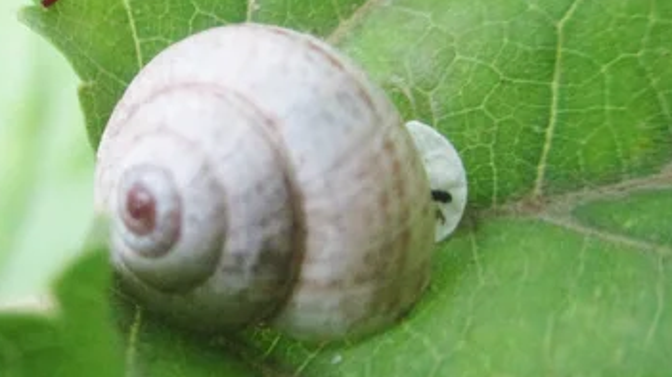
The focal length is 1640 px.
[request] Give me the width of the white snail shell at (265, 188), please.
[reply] Roughly 1.4 cm
